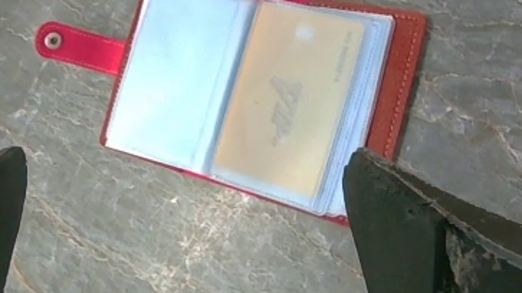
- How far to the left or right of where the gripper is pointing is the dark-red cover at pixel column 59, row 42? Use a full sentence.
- Centering the tool tip on the dark-red cover at pixel column 59, row 42 calls for a sideways translation of 7.1 cm to the left.
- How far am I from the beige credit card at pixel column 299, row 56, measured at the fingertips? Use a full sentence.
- Distance from the claw tips to the beige credit card at pixel column 299, row 56 is estimated at 14.3 cm.
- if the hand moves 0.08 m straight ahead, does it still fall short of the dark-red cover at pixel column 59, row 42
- Yes.
